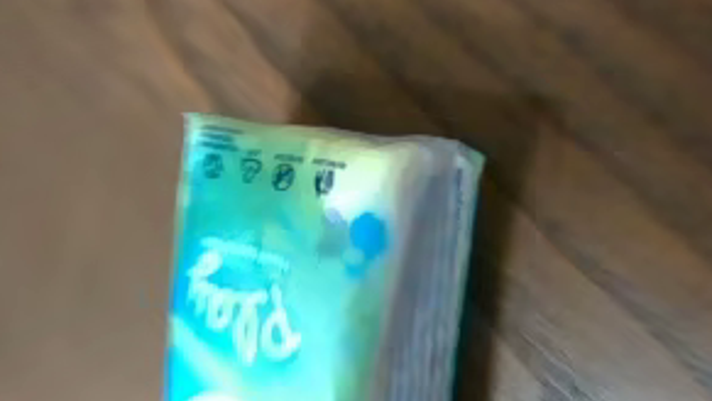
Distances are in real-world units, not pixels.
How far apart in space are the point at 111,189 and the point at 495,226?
11.1cm

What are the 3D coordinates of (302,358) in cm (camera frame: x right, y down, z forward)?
(-0.9, 2.5, 12.3)

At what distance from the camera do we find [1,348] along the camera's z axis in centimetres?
24.4

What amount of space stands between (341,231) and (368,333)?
0.02 m

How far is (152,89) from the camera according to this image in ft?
0.64

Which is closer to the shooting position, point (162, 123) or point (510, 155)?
point (510, 155)

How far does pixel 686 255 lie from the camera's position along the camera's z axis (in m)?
0.12

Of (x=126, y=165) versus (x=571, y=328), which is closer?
(x=571, y=328)

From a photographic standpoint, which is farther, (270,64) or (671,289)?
(270,64)

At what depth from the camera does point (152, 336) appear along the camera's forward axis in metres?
0.20

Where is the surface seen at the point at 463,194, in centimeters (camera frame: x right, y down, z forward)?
(1.7, -0.1, 13.2)

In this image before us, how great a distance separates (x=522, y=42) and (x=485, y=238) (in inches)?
1.32

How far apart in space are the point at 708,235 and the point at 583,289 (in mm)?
20

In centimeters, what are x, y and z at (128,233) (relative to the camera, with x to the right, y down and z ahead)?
(-5.9, 0.9, 20.3)

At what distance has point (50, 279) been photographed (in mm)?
225

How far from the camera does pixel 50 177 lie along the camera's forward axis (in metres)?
0.22

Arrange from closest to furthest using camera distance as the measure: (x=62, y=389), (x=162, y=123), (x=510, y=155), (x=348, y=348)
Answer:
(x=348, y=348) → (x=510, y=155) → (x=162, y=123) → (x=62, y=389)

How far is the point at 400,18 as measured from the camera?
5.99 inches

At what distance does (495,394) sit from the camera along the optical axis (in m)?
0.14

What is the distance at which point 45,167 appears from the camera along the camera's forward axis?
0.23 metres

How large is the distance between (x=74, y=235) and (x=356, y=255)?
0.13m

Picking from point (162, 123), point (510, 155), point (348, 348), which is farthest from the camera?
point (162, 123)

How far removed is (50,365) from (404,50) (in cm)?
14.7
